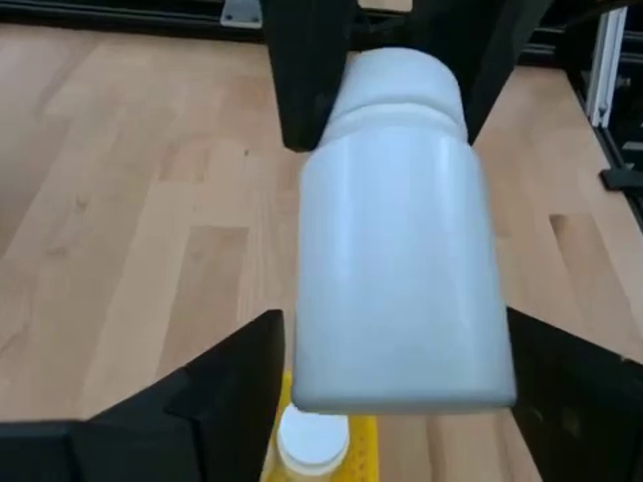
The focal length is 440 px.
Question: Which is nearer in depth, the spot at pixel (157, 47) or the spot at pixel (359, 435)?
Answer: the spot at pixel (359, 435)

Question: what is distance of the spot at pixel (630, 319) to the camera
Report lengths in millimetres.
Answer: approx. 345 millimetres

Question: Which has the larger distance to the camera, the spot at pixel (157, 78) or the spot at pixel (12, 363)?
Answer: the spot at pixel (157, 78)

Question: Is the spot at pixel (628, 339) set back farther from the camera than the spot at pixel (22, 142)? (Y/N)
Answer: N

